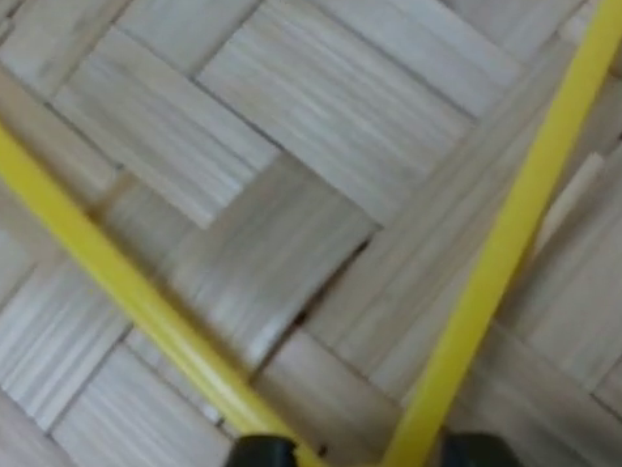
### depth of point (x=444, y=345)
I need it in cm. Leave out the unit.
12

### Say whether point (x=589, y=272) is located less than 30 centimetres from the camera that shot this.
Yes

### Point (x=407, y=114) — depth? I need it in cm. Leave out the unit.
14

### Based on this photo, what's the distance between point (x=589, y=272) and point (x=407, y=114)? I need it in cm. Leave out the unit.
3

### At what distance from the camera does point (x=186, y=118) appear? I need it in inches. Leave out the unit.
5

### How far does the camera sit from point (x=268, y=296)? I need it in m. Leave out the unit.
0.13

